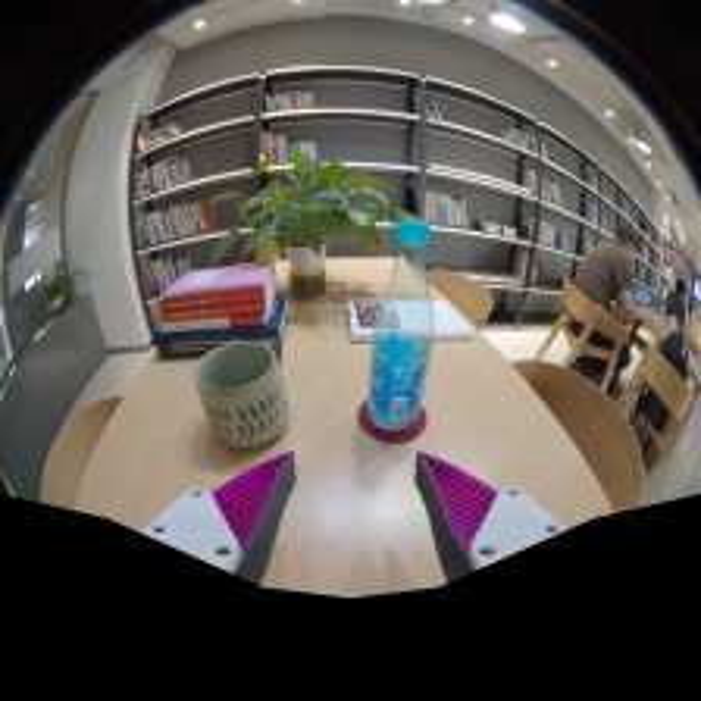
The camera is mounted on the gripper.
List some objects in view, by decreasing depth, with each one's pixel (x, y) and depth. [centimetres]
- red book: [211, 220], 161.0 cm
- wooden chair: [458, 289], 91.1 cm
- white book: [449, 323], 52.4 cm
- green potted plant: [305, 204], 48.7 cm
- dark blue book: [170, 345], 42.0 cm
- red book: [245, 295], 41.6 cm
- red round coaster: [386, 436], 30.1 cm
- green ceramic cup: [242, 395], 23.8 cm
- clear plastic bottle: [405, 320], 23.6 cm

